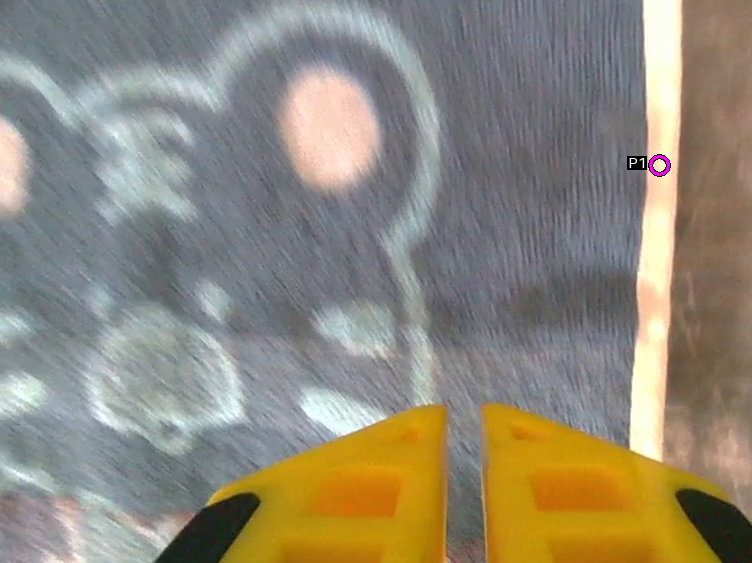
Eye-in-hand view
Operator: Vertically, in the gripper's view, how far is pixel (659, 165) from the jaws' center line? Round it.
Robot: up: 3 cm
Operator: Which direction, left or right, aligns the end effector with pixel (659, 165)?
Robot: right
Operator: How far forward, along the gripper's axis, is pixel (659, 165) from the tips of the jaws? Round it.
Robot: 4 cm
